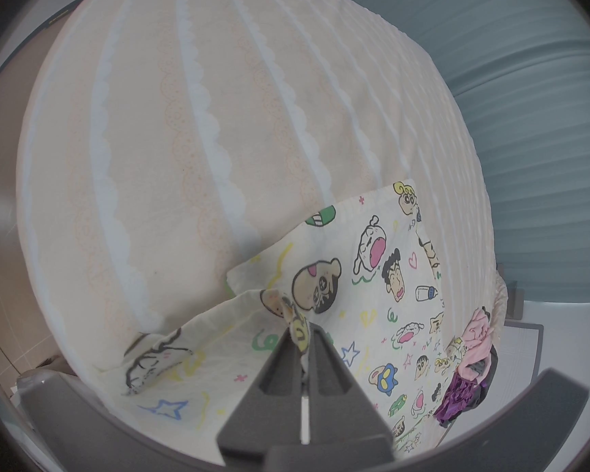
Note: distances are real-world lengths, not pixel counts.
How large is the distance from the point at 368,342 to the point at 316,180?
0.540 ft

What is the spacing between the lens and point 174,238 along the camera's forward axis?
9.6 centimetres

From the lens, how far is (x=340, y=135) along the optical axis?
162 millimetres

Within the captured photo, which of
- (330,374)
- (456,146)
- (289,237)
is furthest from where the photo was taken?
(456,146)

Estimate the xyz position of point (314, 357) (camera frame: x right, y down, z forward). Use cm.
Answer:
(0.7, 4.9, 6.3)

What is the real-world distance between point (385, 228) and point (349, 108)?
0.473 ft

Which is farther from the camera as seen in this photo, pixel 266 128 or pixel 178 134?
pixel 266 128

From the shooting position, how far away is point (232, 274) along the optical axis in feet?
0.358

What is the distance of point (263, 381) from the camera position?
0.051m

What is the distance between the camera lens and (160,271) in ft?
0.299

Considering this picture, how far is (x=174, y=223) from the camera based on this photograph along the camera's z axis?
97 millimetres

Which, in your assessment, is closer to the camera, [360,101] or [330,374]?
[330,374]

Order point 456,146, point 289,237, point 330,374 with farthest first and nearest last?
point 456,146, point 289,237, point 330,374

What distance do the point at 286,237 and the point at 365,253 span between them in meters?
0.076

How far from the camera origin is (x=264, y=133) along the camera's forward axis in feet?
0.417

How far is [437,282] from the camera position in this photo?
217mm

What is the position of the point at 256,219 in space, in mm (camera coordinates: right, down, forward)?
(-26, -11, 121)

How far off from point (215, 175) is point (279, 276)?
0.079 meters

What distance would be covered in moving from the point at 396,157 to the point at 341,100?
10.3 centimetres

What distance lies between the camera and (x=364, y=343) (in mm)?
152

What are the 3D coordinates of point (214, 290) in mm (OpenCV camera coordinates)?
(-51, 34, 104)

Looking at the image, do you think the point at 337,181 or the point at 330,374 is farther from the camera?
the point at 337,181

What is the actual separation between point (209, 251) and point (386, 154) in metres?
0.220
